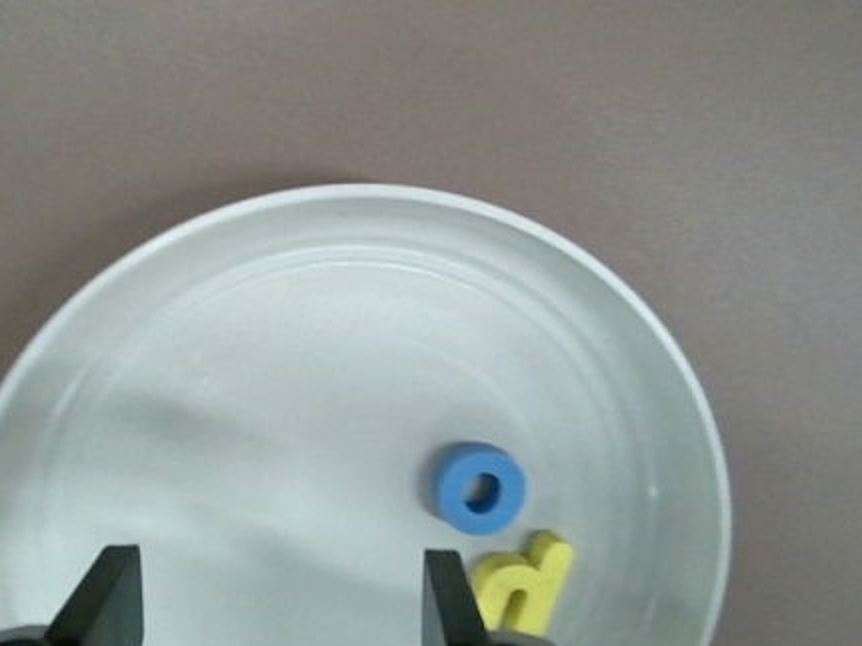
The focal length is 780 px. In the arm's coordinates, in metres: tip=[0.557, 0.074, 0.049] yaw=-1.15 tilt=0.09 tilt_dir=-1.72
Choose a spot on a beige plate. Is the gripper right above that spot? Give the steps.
Beige plate: pixel (135, 405)
Where the gripper would land: (281, 494)
Gap right in the picture: about -0.038 m
Gap up in the picture: about 0.028 m
Picture right, in the arm's axes = (cos(yaw), sin(yaw)) = (cos(-1.15), sin(-1.15)) = (0.408, -0.913)
Picture up, in the arm's axes = (-sin(yaw), cos(yaw)) = (0.913, 0.408)
Move = gap right * picture right + gap up * picture up = -0.038 * (0.408, -0.913) + 0.028 * (0.913, 0.408) = (0.010, 0.046) m
New position = tip + move = (0.557, 0.074) + (0.010, 0.046) = (0.567, 0.120) m
Length of the move = sqrt(0.010^2 + 0.046^2) = 0.047 m
Lined up (within 0.02 m)? 0.047 >= 0.02, so no
